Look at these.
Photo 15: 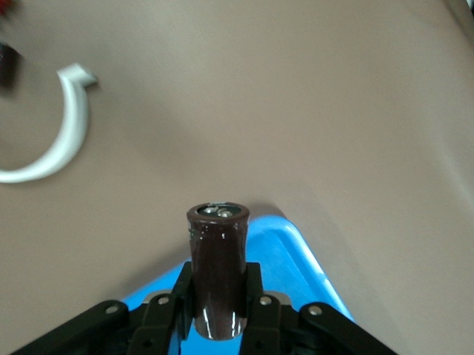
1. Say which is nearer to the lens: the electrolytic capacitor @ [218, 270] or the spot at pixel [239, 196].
the electrolytic capacitor @ [218, 270]
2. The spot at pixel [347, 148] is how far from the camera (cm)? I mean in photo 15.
34.1cm
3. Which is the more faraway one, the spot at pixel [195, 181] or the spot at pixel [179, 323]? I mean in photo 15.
the spot at pixel [195, 181]
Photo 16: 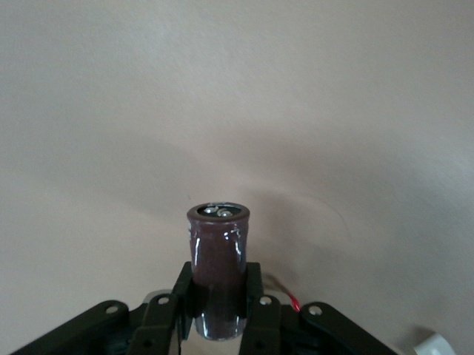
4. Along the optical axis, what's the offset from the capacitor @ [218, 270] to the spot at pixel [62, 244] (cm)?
13.3cm
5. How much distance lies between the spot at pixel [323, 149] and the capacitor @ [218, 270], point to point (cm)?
12.6cm
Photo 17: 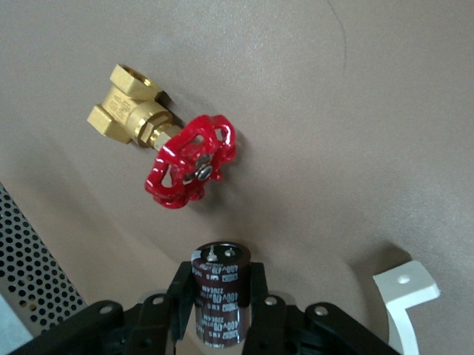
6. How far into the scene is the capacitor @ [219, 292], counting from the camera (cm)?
13.6cm
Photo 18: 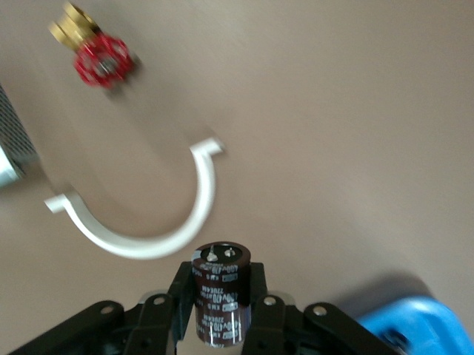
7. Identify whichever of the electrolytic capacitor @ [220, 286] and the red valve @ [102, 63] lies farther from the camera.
the red valve
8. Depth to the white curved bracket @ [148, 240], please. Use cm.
32.7cm
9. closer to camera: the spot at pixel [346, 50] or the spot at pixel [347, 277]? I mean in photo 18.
the spot at pixel [346, 50]
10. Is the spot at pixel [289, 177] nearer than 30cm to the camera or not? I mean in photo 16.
yes
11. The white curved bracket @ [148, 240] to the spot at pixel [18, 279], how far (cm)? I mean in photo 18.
18.4cm
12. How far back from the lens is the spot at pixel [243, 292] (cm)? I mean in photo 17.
14.1cm
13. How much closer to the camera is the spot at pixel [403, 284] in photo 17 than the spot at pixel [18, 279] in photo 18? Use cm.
21.2cm
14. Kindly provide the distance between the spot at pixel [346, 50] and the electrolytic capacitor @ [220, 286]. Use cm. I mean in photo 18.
24.3cm
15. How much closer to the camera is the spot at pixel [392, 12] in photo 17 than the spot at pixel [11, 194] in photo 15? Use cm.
19.9cm
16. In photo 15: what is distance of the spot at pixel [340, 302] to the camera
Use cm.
32.7cm
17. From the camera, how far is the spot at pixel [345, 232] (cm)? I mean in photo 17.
16.1cm
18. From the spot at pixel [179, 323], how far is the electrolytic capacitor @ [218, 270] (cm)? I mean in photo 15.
2.7cm
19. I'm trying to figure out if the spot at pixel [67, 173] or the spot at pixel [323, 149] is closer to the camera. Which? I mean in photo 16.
the spot at pixel [323, 149]
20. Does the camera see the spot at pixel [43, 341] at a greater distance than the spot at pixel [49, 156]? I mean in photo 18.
no
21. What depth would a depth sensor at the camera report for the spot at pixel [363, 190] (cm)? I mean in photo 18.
29.4cm
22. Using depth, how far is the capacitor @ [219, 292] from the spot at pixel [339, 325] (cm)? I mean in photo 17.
5.7cm
